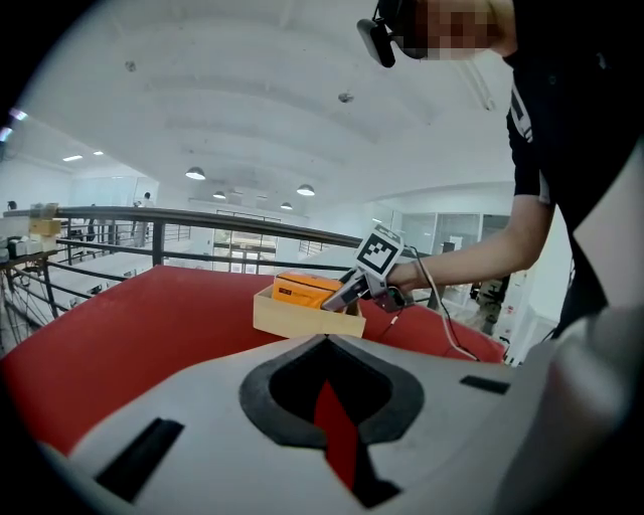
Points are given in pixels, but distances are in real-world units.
Prompt: The point at (327, 308) is how far from the point at (456, 193)? Round it.
Response: 4.6 metres

Prompt: Which is further off, the point at (456, 193) or the packet at (303, 291)?
Response: the point at (456, 193)

Prompt: please estimate depth for the point at (373, 121)
Round it.
Response: 2.5 metres

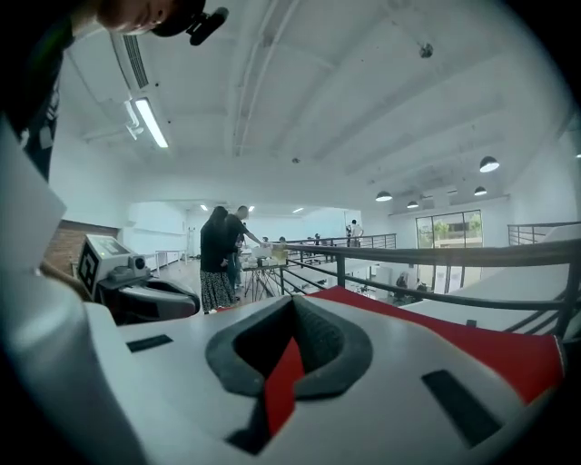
Prompt: The point at (207, 121) is how far from the point at (198, 126)? Round it.
Response: 0.3 metres

Prompt: Which is further off, the point at (379, 256) or the point at (174, 190)?
Response: the point at (174, 190)

Prompt: please estimate depth for the point at (258, 173)
Round it.
Response: 3.7 metres

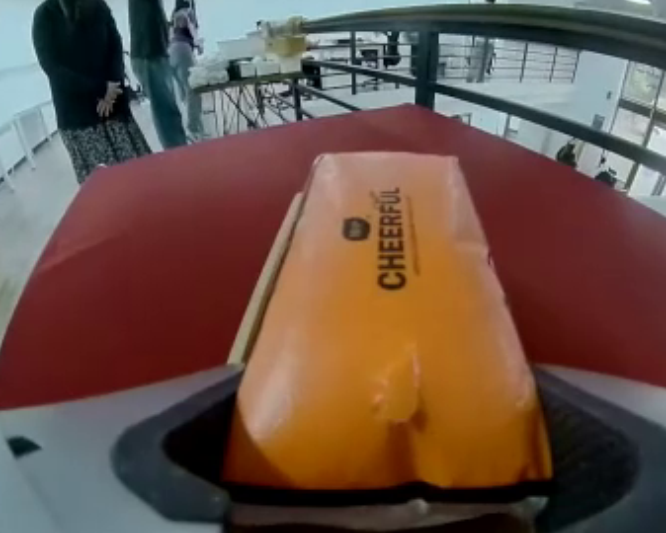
Prompt: The point at (129, 271) is how far from the point at (289, 417)? Round it.
Response: 0.3 metres

Prompt: Which is further off, the point at (192, 154) or the point at (340, 415)?
Response: the point at (192, 154)

Prompt: please estimate depth for the point at (230, 299)
Round it.
Response: 0.3 metres

